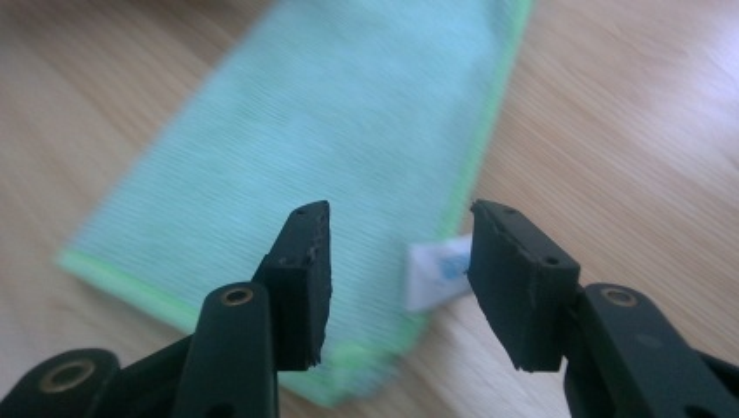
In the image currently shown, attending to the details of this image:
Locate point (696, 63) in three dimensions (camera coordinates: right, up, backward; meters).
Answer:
(0.173, 0.077, -0.199)

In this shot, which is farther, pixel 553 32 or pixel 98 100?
pixel 553 32

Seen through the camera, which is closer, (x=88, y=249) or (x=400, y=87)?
(x=88, y=249)

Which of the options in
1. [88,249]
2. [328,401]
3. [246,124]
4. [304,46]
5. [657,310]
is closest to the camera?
[657,310]

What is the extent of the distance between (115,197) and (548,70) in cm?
21.4

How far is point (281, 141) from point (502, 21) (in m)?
0.14

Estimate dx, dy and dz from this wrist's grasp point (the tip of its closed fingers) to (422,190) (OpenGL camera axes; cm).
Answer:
(1.4, 1.4, -4.9)

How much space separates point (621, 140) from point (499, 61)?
70 mm

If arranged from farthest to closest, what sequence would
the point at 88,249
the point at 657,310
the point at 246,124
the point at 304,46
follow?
the point at 304,46, the point at 246,124, the point at 88,249, the point at 657,310

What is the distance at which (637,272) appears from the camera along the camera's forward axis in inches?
5.76

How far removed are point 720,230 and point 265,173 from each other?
0.19 meters

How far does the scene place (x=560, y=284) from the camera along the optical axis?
0.07m

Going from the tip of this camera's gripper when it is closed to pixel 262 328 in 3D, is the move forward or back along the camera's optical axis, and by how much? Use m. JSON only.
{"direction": "back", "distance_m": 0.053}

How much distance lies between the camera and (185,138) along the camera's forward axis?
6.82 inches

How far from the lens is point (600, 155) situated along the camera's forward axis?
0.17 m

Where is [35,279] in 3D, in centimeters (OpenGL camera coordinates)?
(-12.6, -2.7, -14.2)

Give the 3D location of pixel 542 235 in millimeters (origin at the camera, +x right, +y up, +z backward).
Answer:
(38, -6, -82)

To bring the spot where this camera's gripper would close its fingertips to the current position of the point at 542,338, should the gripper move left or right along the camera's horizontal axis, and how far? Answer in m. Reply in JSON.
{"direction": "right", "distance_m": 0.025}

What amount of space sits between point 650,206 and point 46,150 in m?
0.27

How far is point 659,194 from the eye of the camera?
0.533 feet

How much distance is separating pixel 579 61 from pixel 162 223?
0.22 metres

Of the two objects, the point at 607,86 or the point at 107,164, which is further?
the point at 607,86

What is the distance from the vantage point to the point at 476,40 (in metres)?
0.20

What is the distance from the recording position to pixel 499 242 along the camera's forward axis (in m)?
0.09

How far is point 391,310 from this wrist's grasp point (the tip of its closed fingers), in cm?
4.0

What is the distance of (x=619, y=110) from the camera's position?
0.602 ft

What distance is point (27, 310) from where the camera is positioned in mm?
137
